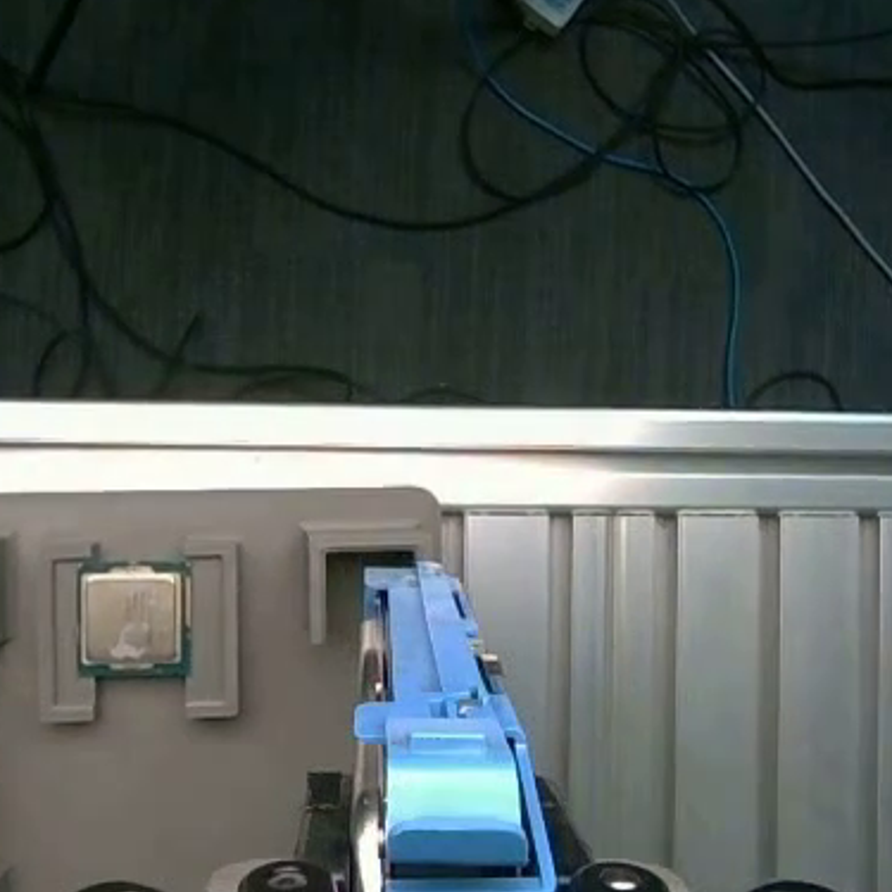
**Question:** Want the grey parts tray at x=10, y=774 farther from the image centre? Push it from which side, right or left?
**Answer:** right

**Question:** Is the claim 'the CPU chip at x=132, y=607 is not on the left side of the photo' correct?
**Answer:** no

